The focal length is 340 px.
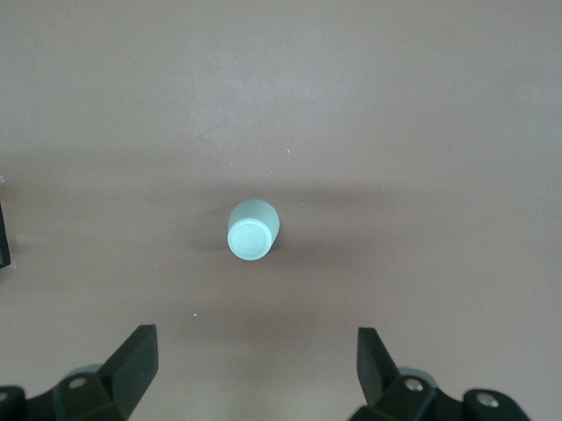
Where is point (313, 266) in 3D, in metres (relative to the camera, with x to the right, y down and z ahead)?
(0.046, 0.085, 0.530)

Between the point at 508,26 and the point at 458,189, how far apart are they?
0.747ft

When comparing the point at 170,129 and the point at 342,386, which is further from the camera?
the point at 342,386

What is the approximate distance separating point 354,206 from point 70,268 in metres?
0.449

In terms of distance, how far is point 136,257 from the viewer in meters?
0.523

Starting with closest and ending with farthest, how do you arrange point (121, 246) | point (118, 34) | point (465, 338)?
1. point (118, 34)
2. point (121, 246)
3. point (465, 338)

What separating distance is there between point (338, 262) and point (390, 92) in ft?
0.855

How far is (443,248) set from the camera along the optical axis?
526mm

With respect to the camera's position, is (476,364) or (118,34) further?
(476,364)

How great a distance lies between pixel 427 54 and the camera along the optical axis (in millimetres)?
462

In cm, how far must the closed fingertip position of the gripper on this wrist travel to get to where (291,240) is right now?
35.8

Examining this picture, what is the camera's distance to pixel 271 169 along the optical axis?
19.52 inches

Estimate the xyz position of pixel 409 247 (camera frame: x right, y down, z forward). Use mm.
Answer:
(196, 56, 525)

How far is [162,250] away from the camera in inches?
20.52

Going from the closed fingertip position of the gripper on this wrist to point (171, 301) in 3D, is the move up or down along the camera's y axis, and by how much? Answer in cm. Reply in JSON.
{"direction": "down", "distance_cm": 8.3}

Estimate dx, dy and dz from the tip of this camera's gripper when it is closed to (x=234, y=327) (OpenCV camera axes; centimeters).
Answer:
(-6.8, 12.9, 38.9)

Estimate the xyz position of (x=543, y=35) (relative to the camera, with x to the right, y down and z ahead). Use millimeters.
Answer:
(353, -240, 459)

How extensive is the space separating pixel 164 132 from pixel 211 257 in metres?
0.198

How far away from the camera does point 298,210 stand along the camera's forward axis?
510 mm

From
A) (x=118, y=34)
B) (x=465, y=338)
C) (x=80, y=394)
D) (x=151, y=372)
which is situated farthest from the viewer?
(x=465, y=338)

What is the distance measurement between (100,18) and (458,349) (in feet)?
2.419

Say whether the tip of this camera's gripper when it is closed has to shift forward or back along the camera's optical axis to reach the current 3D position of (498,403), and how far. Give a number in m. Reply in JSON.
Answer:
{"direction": "back", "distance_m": 0.071}

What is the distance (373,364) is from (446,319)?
0.509m

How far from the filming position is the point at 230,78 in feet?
1.531

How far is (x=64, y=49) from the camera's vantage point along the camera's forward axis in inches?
17.93

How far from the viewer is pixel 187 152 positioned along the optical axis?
489mm

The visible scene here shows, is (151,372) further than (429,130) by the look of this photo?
No
